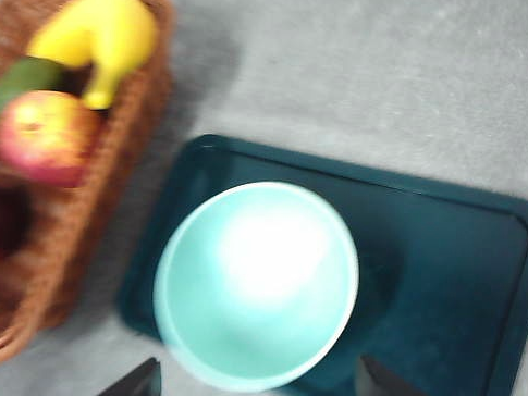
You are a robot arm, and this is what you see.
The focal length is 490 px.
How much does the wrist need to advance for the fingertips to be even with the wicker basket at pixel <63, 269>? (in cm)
Approximately 20.0 centimeters.

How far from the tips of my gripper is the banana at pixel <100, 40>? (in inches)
About 10.9 inches.

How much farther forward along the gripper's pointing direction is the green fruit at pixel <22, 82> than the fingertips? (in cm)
About 29.7 centimeters.

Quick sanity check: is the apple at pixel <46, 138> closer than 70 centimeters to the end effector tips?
Yes.

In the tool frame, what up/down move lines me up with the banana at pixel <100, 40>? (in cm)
The gripper's vertical error to the banana at pixel <100, 40>, expressed in its own frame, is 8.6 centimeters up.

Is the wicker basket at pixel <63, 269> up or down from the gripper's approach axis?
You'd move down.

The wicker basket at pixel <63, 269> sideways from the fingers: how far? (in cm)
Maybe 12.9 centimeters left.

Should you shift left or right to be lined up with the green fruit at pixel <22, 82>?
The answer is left.

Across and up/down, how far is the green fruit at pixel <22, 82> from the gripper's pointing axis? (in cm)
Move the gripper 17.9 centimeters left and 5.9 centimeters up.

